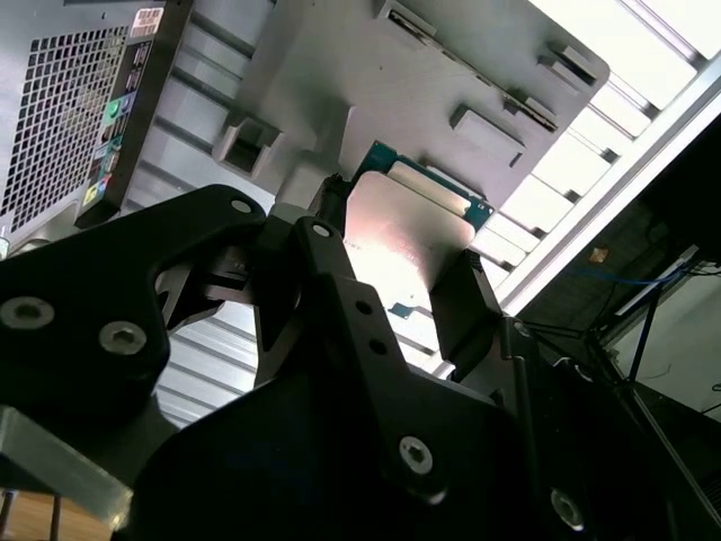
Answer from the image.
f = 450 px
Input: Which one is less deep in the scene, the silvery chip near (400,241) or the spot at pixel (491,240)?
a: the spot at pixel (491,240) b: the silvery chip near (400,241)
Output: b
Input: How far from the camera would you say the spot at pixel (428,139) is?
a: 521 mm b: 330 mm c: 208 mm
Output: b
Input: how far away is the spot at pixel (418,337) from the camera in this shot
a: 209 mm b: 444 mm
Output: b
